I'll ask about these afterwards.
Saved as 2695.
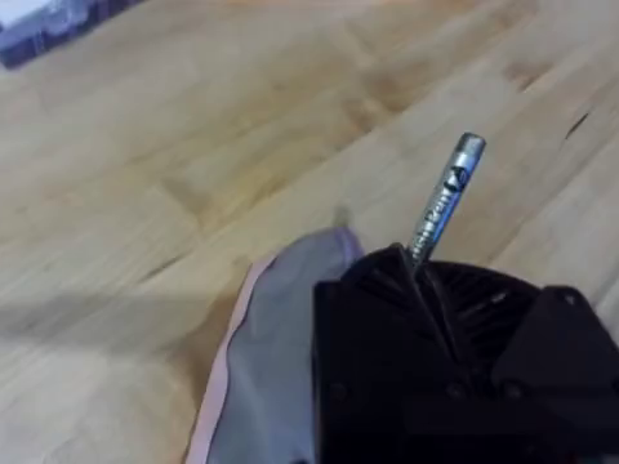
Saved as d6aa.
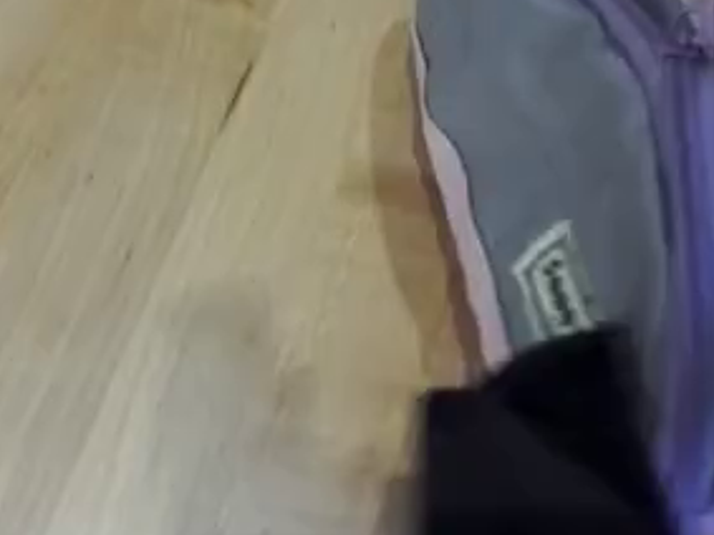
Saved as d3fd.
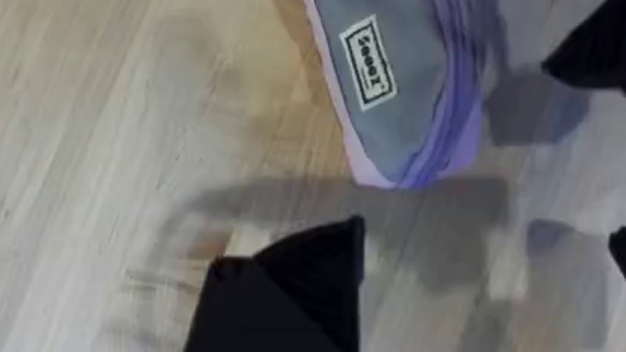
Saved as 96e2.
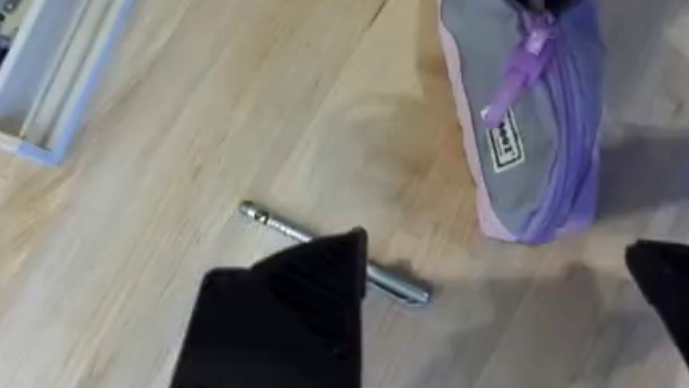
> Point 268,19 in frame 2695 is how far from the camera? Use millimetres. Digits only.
364
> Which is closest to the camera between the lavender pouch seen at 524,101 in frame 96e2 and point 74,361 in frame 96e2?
lavender pouch seen at 524,101 in frame 96e2
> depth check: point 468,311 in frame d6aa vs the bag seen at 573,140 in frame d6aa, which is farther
point 468,311 in frame d6aa
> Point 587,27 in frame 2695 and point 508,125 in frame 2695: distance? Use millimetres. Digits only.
208
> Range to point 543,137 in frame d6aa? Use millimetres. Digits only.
231
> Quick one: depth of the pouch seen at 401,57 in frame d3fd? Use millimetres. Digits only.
243
